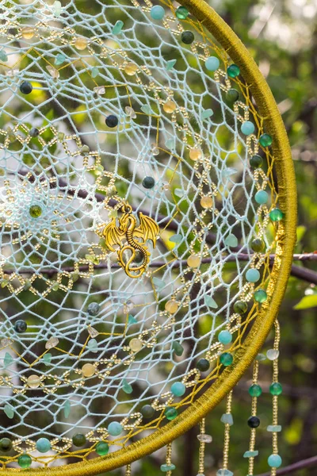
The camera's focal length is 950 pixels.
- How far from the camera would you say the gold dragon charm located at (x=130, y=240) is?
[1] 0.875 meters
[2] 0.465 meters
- 2
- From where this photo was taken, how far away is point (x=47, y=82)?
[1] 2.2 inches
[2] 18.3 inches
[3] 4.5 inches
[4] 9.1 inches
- 2
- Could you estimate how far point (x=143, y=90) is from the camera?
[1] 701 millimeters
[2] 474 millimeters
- 2
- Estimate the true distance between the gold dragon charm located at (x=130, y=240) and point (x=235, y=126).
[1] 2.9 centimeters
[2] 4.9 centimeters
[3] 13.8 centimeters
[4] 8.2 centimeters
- 4
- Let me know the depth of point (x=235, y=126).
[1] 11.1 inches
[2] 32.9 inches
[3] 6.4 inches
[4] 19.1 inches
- 4
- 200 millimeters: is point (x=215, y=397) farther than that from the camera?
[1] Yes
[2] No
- 1
